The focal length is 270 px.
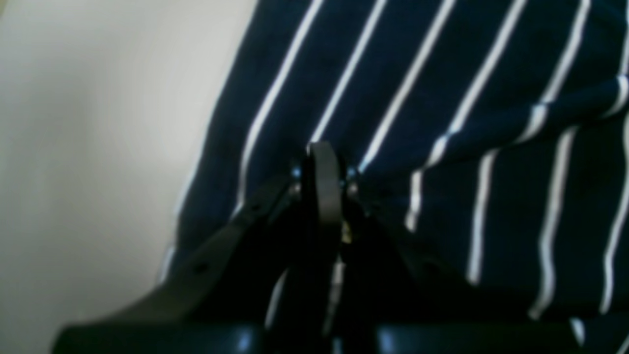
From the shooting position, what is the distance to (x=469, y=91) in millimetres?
136

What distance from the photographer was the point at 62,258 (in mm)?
136

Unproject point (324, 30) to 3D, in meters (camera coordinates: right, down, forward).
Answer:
(0.002, -0.072, 0.128)

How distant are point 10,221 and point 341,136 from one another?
0.604ft

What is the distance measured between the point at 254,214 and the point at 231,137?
0.199ft

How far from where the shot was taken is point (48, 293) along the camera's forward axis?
137 mm

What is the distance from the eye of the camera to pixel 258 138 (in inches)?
5.14

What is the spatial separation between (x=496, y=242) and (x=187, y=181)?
0.156 metres

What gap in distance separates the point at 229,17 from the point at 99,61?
0.073m

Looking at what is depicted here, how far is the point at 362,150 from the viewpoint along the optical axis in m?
0.137

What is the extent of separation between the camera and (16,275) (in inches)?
5.53

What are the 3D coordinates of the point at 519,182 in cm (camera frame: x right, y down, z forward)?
(10.2, 0.1, 13.5)

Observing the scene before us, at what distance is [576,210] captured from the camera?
0.439ft

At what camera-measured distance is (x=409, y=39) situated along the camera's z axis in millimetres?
132

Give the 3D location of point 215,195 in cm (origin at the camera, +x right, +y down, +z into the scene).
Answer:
(-5.0, 0.8, 12.8)

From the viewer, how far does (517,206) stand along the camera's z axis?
135mm

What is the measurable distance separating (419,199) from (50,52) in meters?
0.208

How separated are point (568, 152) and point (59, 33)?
0.270 meters
